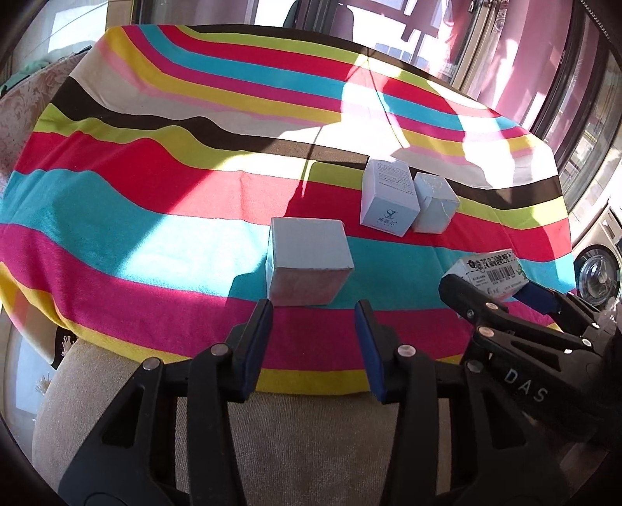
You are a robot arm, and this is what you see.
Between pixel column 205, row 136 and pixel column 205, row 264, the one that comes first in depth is pixel column 205, row 264.
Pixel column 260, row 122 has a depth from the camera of 12 inches.
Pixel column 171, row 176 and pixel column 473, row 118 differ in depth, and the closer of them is pixel column 171, row 176.
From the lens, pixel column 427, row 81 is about 17 inches away.
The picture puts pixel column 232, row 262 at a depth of 6 inches.
